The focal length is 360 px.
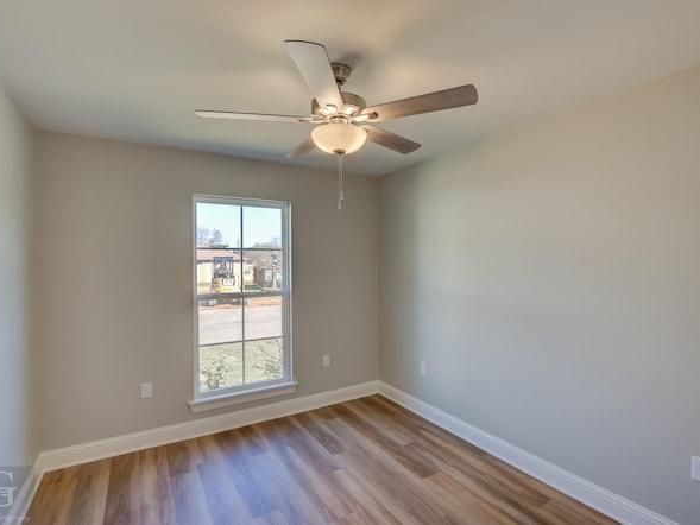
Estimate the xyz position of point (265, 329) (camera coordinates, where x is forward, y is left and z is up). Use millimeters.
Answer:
(3259, 767, -610)

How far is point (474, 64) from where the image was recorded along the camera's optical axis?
5.53 ft

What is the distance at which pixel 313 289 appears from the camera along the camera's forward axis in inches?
136

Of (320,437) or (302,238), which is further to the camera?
(302,238)

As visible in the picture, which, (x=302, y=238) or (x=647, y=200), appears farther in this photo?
(x=302, y=238)

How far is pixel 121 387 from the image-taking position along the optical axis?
8.67ft

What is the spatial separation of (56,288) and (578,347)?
11.1ft

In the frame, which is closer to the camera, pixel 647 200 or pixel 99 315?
pixel 647 200

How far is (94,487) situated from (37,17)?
2519 mm

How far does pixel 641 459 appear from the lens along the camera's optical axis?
1892mm

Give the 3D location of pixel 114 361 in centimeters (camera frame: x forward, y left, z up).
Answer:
(262, 173, -73)

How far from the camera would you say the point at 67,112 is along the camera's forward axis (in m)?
2.13

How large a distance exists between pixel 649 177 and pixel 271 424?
3138 mm

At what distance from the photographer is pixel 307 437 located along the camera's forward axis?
9.43 ft

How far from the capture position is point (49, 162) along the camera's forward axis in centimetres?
242

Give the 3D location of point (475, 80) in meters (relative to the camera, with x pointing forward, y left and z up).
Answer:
(1.83, -0.64, 0.92)

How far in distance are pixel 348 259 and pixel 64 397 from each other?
249 cm

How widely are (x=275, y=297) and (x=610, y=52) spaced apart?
9.23ft

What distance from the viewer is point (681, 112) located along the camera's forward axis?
5.73ft

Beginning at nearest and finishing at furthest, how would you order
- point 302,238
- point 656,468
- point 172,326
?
1. point 656,468
2. point 172,326
3. point 302,238

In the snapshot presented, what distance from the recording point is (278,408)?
3.26 meters

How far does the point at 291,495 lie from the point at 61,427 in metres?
1.68

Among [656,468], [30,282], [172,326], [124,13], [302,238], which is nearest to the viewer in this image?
[124,13]
